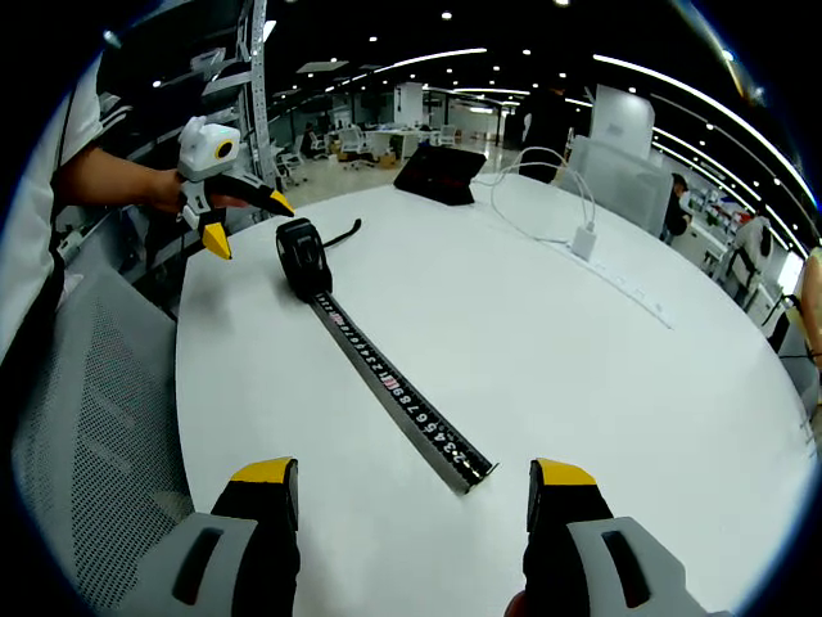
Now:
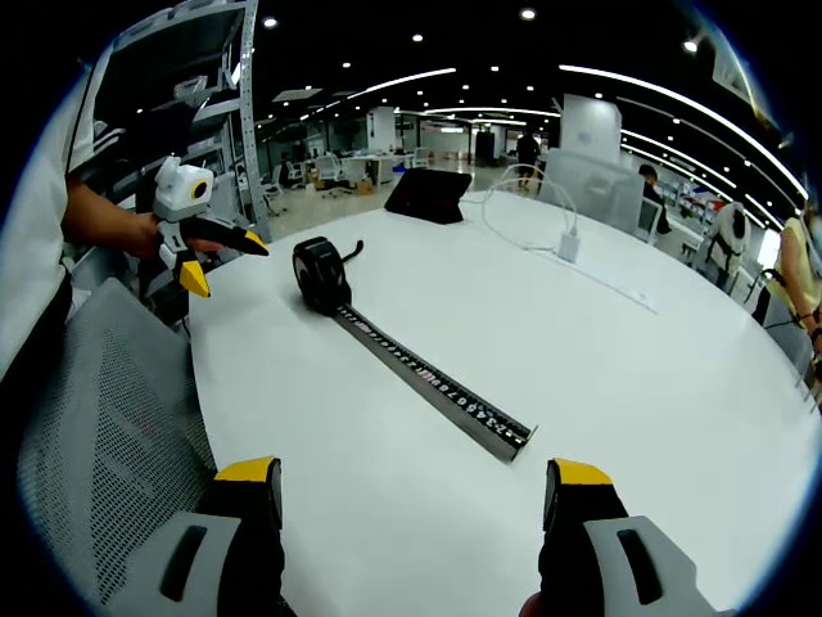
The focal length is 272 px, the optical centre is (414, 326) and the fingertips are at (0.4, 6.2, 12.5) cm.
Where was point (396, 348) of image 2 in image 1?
[365, 347]
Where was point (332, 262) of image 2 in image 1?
[309, 248]
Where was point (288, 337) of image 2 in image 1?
[265, 324]
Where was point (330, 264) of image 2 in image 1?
[307, 249]
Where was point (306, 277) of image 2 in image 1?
[286, 260]
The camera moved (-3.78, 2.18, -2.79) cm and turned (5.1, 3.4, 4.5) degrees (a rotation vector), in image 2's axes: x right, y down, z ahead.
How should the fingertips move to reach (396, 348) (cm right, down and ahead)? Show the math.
In image 1: (365, 347)
Lens distortion: small
Without the rotation = (365, 347) rotated by (-5.1, -3.4, -4.5) degrees = (350, 377)
Shift in x = 350 - 396 = -46 px
Pixels from centre = 350 - 414 = -64 px
Depth = (focal length * move right - pixels from centre * move ahead) / shift = (272 * (-3.78) - (-64) * (-2.79)) / (-46) = (-1028.16 - 178.56) / (-46) = -1206.72 / (-46) = 26.2 cm
Right of the camera = (x - centre x) * depth / focal length = (396 - 414) * 26.2 / 272 = -1.7 cm
Down from the camera = (y - centre y) * depth / focal length = (348 - 326) * 26.2 / 272 = 2.1 cm
From the fingertips = (right, down, depth) - fingertips = (-1.7, 2.1, 26.2) - (0.4, 6.2, 12.5) = (-2.1, -4.1, 13.7) cm
Between the fingers? no
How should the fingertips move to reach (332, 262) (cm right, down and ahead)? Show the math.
In image 1: (309, 248)
Lens distortion: small
Without the rotation = (309, 248) rotated by (-5.1, -3.4, -4.5) degrees = (287, 281)
Shift in x = 287 - 332 = -45 px
Pixels from centre = 287 - 414 = -127 px
Depth = (focal length * move right - pixels from centre * move ahead) / shift = (272 * (-3.78) - (-127) * (-2.79)) / (-45) = (-1028.16 - 354.33) / (-45) = -1382.49 / (-45) = 30.7 cm
Right of the camera ~ -9.8 cm
Down from the camera ~ -7.6 cm
From the fingertips = (right, down, depth) - fingertips = (-9.8, -7.6, 30.7) - (0.4, 6.2, 12.5) = (-10.2, -13.8, 18.2) cm
Between the fingers? no
